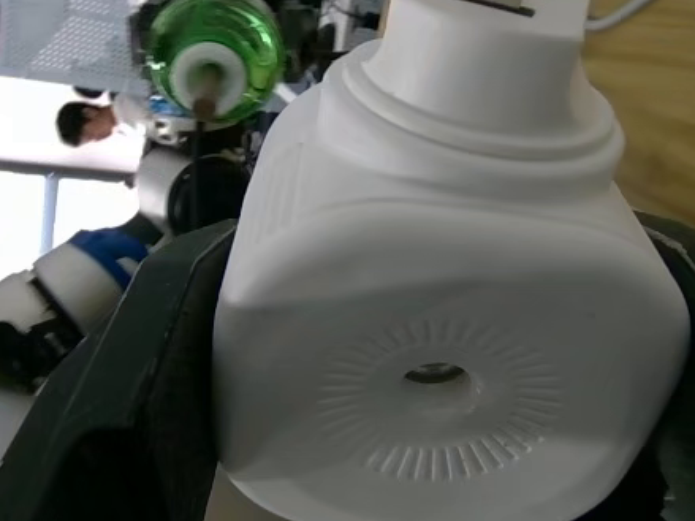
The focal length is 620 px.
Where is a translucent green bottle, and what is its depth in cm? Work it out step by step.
Location: (214, 26)
Opposite edges: (154, 22), (278, 79)
Size in the image = √((278 - 154)² + (79 - 22)²) = 136 px
Actual size ≈ 5.4 cm
Depth = focal length · actual size / size in the image = 620 · 5.4 / 136 = 24.6 cm
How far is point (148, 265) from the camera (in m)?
0.078
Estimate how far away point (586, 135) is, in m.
0.069
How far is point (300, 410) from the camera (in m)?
0.076
